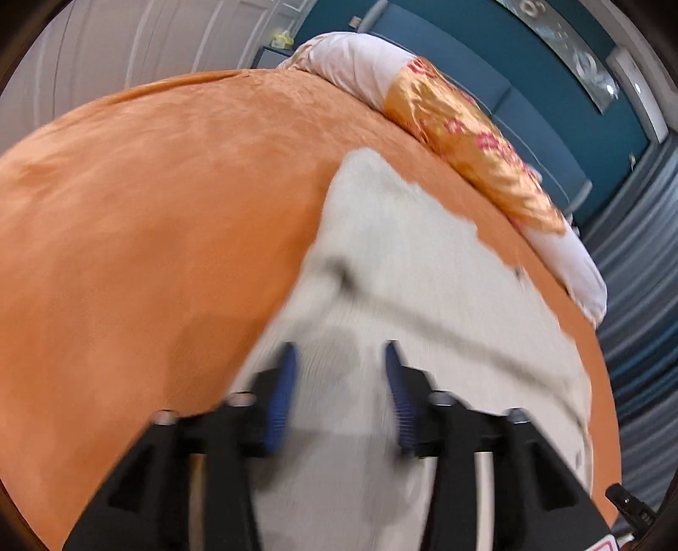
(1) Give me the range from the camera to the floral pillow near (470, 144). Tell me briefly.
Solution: About 24.6 inches from the camera.
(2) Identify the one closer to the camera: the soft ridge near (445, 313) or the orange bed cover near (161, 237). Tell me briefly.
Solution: The orange bed cover, I think.
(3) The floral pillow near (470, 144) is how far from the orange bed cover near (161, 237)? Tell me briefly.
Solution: Estimated: 31.5 inches.
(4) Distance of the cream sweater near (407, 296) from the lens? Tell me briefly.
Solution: Close to 7.0 inches.
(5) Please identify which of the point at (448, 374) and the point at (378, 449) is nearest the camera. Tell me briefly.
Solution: Pretty sure it's the point at (378, 449).
